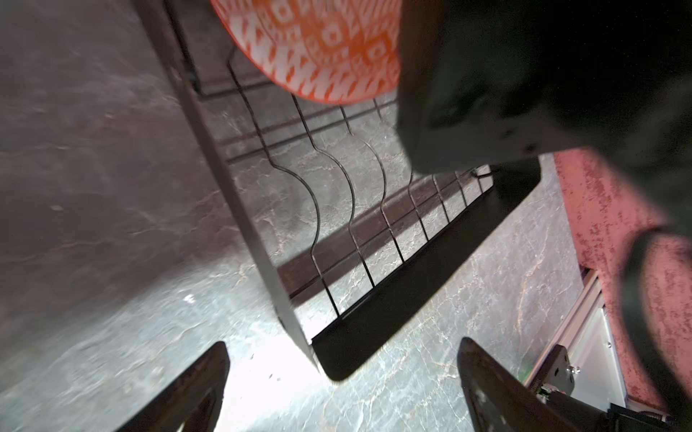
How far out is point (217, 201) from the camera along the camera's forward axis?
16.6 cm

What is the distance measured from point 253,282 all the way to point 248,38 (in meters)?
0.14

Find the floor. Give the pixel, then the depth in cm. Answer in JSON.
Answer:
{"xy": [262, 373], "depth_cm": 17.2}

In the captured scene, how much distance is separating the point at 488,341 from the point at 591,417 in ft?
0.38

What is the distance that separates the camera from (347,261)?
21.1 centimetres

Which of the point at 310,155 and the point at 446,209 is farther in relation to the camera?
the point at 446,209

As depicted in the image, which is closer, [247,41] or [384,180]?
[247,41]

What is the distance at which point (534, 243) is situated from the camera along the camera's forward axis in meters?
0.38

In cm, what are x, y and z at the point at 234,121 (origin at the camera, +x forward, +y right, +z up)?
(17.5, -7.8, 6.2)

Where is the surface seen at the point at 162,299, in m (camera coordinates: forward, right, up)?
(0.147, -0.109, -0.048)

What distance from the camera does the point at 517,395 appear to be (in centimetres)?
6.6

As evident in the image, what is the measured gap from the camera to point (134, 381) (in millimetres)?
138

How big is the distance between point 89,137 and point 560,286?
0.60 metres

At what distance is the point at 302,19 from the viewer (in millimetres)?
138

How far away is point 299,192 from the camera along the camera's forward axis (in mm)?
194

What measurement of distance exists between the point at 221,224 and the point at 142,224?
42mm

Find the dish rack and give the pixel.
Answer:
[235, 207]

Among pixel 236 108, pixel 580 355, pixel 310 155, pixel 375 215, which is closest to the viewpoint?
pixel 236 108

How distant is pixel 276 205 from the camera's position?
7.28 inches
